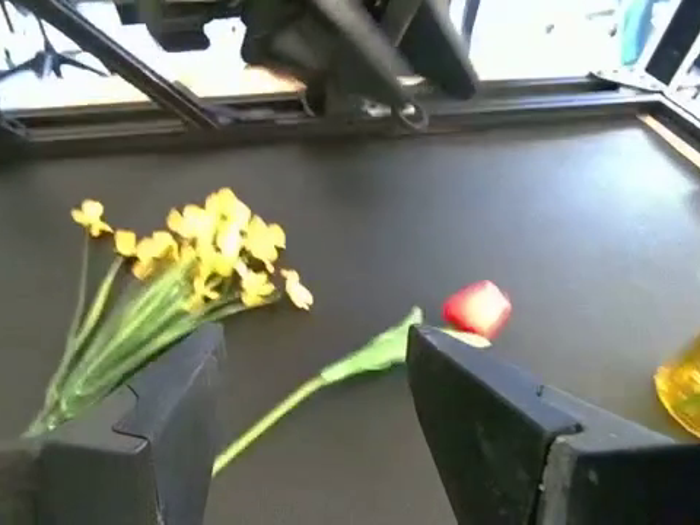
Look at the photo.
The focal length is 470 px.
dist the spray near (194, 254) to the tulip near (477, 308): 7.6 inches
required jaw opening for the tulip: 1.4 inches
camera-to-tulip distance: 11.6 inches
